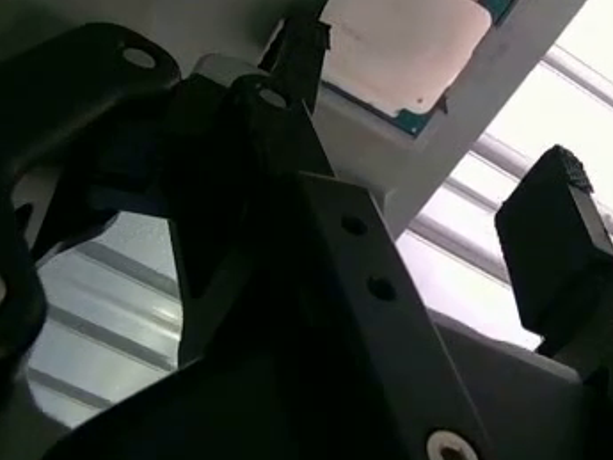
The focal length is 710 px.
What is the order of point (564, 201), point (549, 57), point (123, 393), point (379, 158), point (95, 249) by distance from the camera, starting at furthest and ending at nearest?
point (123, 393), point (95, 249), point (379, 158), point (549, 57), point (564, 201)

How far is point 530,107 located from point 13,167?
18.0 centimetres

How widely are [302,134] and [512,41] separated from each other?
12.0 centimetres

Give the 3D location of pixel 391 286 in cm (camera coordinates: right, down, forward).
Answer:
(1.0, 0.6, 8.2)

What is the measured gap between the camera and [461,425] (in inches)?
2.72

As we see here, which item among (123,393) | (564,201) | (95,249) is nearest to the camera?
(564,201)

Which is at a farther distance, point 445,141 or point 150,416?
point 445,141

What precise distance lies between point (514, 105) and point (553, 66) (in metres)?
0.018

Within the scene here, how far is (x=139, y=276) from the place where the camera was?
284 millimetres

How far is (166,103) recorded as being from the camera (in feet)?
0.355

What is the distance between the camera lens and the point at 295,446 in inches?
2.82

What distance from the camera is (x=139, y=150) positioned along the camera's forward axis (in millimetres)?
106

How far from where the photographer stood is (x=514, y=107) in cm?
22.3

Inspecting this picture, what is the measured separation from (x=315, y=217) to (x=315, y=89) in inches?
1.76

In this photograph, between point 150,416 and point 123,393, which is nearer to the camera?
point 150,416

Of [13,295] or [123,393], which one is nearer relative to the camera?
[13,295]

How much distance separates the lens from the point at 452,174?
0.242m

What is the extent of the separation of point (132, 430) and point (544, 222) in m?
0.097

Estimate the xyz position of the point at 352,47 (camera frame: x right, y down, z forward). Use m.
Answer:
(0.013, -0.052, 0.197)

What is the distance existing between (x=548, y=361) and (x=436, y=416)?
0.111 feet

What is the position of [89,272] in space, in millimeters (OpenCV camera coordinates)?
(-83, 16, 286)

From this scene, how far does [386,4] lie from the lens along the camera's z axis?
188 millimetres

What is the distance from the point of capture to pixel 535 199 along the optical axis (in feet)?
0.472
